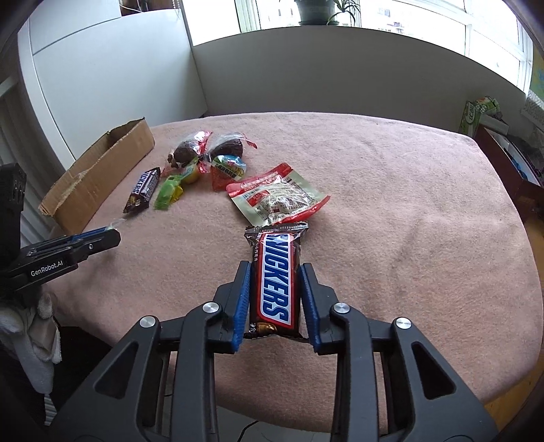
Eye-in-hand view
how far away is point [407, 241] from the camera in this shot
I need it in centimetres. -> 15.2 centimetres
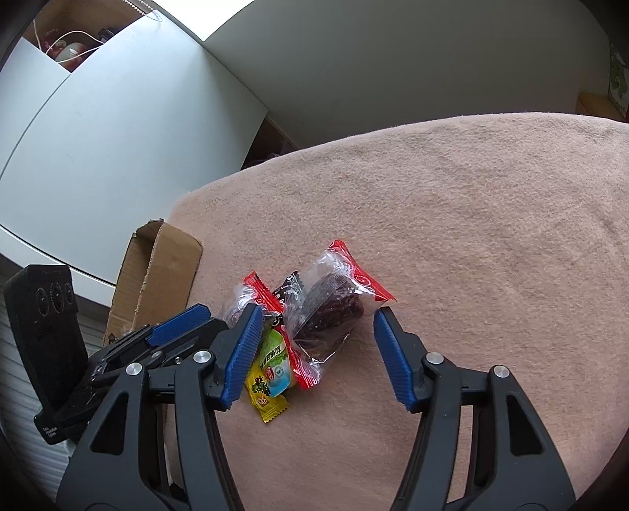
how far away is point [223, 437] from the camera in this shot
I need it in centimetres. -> 15.0 centimetres
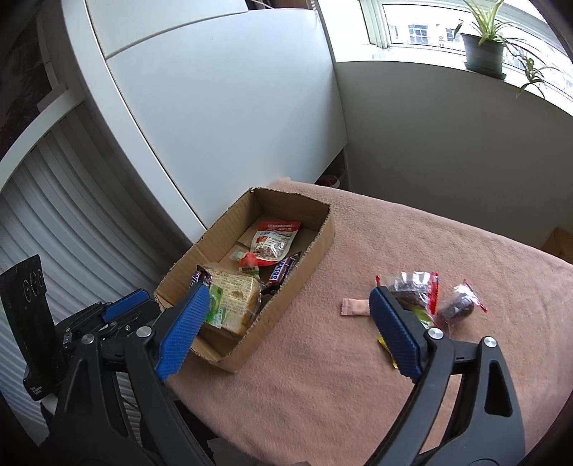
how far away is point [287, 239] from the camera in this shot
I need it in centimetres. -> 34.4 centimetres
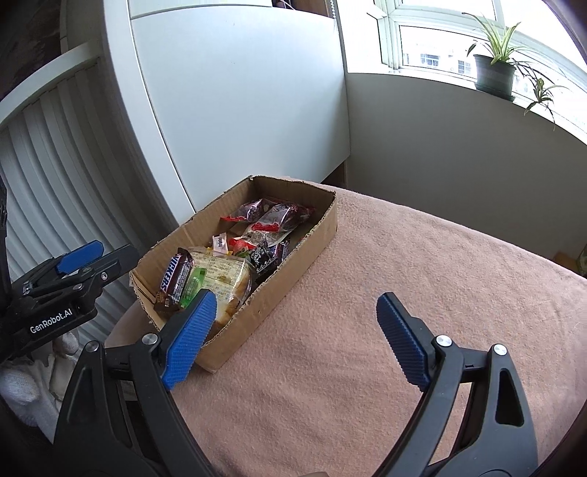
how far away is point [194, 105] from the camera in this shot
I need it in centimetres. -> 28.4 centimetres
